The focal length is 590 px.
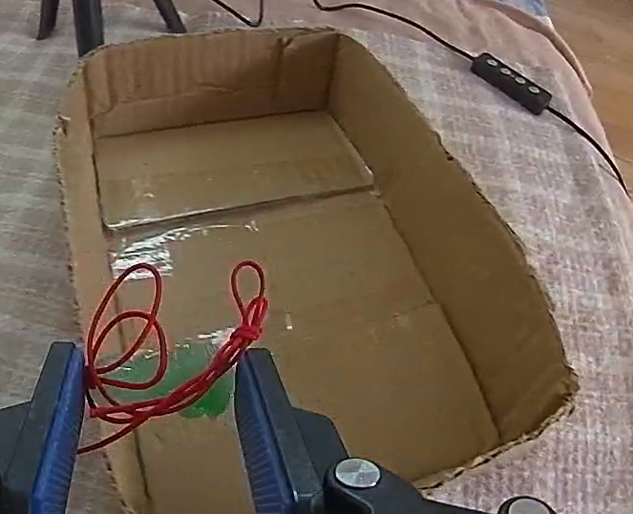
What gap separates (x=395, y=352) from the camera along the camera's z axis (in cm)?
27.1

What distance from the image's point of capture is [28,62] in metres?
0.385

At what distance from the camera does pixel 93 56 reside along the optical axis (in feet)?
0.963

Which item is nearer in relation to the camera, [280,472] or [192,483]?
[280,472]

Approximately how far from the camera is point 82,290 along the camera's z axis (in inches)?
8.18

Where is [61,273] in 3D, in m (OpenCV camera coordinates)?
(-0.127, 0.009, 0.275)

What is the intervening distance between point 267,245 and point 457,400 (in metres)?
0.123

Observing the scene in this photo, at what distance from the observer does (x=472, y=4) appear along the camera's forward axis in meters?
0.535

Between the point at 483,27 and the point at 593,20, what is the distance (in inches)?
44.31

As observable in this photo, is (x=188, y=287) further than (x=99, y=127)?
No

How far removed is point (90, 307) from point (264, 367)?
12.4 centimetres

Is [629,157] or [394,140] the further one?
[629,157]

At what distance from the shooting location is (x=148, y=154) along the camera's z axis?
0.331 metres

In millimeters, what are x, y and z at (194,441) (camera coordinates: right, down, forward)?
(-47, 76, 230)

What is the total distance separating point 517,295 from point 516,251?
18 millimetres

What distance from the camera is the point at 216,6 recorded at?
464 mm

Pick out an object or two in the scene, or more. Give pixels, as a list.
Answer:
- green pendant (206, 400)

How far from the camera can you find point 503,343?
251 mm
